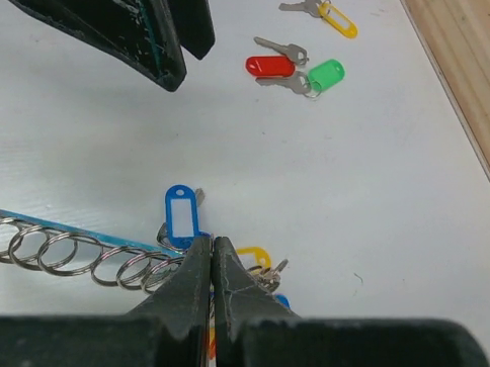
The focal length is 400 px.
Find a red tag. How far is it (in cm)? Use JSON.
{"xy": [266, 66], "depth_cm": 35.2}
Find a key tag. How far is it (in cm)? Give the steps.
Location: (332, 15)
Edges: (321, 5), (354, 36)
Apparent span = √((354 − 321)² + (36 − 5)²) = 45 px
True span ≈ 4.7 cm
Depth = focal length × true span ÷ apparent span = 400 × 4.7 ÷ 45 = 41.8 cm
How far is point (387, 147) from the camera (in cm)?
36.3
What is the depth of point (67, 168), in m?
0.272
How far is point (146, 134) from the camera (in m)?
0.298
